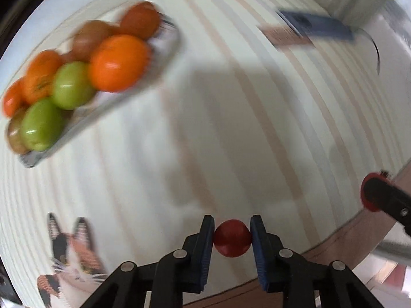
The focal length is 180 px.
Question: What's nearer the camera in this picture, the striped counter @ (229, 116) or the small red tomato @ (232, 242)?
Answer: small red tomato

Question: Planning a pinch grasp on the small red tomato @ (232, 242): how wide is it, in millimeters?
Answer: 26

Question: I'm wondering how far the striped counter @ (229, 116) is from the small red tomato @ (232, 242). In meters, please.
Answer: 0.117

